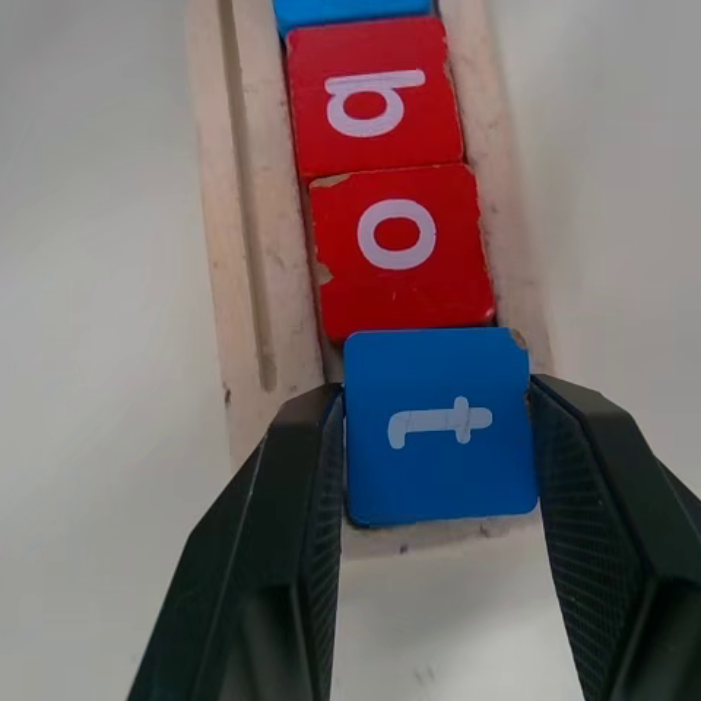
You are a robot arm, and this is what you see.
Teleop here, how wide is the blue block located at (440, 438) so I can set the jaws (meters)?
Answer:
around 0.030m
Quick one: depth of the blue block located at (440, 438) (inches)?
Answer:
around 3.7in
